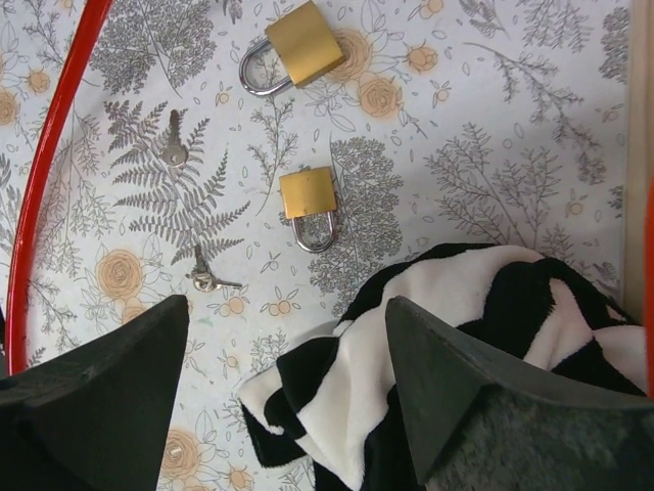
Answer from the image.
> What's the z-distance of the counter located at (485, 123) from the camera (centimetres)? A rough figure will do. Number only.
31
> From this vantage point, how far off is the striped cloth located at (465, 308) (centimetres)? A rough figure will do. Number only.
23
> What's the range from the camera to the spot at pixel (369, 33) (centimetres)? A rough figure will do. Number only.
32
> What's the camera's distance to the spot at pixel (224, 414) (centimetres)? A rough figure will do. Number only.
33
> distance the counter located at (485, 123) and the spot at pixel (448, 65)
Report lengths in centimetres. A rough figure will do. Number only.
5
